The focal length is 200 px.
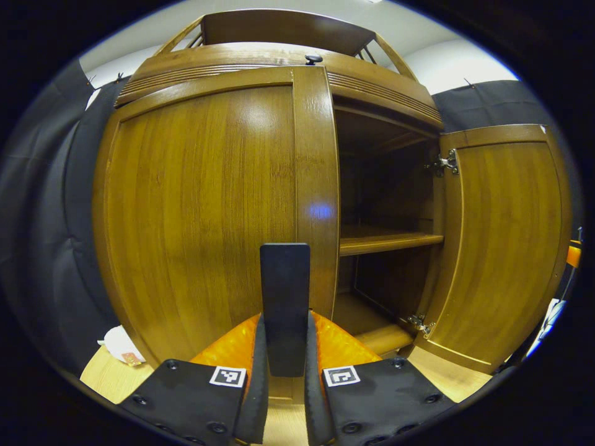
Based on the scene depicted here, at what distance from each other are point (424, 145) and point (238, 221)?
382mm

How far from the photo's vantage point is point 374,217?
1.667ft

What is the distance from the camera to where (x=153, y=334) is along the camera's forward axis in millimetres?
164

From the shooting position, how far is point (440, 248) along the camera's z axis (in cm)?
29.7

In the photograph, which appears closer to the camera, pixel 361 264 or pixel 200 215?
pixel 200 215

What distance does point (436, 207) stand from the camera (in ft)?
1.001

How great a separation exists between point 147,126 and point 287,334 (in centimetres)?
25.8

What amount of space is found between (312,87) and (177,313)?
30.5cm

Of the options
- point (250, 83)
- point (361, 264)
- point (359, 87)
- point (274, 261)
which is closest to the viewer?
point (274, 261)

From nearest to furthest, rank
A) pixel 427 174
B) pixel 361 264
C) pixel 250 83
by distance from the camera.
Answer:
pixel 250 83 → pixel 427 174 → pixel 361 264

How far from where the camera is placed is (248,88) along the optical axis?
150 millimetres

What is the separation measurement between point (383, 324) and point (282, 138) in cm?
51.8

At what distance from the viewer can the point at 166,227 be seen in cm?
15.6

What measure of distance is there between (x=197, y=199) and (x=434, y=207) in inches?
14.94

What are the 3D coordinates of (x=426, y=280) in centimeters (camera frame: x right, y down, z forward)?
(26.8, 13.2, 32.9)

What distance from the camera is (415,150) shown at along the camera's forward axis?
1.110 feet

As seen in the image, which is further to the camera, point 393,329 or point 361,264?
point 361,264

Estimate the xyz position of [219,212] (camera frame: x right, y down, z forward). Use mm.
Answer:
(-67, -10, 162)

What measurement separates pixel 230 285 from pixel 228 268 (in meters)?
0.019

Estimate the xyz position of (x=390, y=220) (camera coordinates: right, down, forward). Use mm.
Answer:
(225, -8, 440)

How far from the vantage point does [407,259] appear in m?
0.394

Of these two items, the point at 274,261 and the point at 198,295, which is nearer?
the point at 274,261

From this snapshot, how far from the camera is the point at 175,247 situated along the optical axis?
158 millimetres
